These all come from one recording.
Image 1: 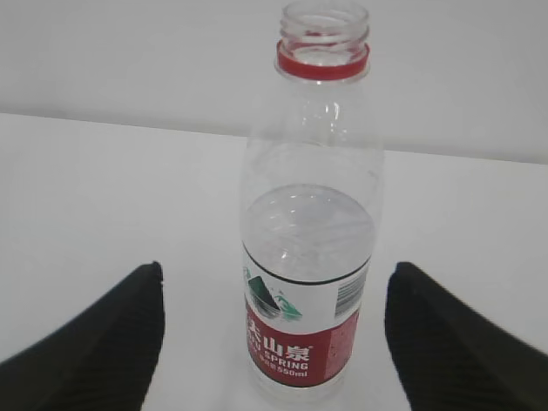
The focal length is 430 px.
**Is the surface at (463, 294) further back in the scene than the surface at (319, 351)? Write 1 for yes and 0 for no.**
1

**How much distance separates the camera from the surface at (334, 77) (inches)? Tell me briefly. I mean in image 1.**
Roughly 5.4 inches from the viewpoint.

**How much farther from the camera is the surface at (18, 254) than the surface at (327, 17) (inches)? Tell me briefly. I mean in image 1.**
by 8.8 inches

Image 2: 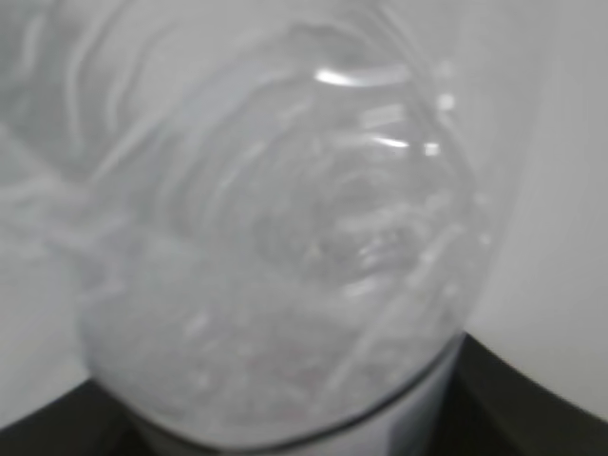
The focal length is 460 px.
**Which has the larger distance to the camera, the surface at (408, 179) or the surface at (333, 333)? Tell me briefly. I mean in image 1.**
That would be the surface at (408, 179).

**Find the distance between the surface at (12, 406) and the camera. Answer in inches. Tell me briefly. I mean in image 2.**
The depth is 8.0 inches.

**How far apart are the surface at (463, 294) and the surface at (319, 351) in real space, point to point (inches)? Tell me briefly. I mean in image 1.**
Around 6.6 inches, point to point.

